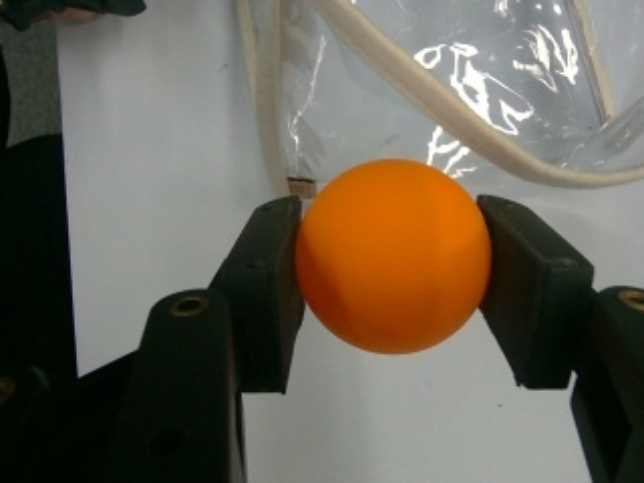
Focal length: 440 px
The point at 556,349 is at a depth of 77 mm.
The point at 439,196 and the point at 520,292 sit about 26 mm from each other.
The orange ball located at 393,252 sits 86 mm from the camera.
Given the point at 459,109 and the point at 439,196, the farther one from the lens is the point at 459,109.
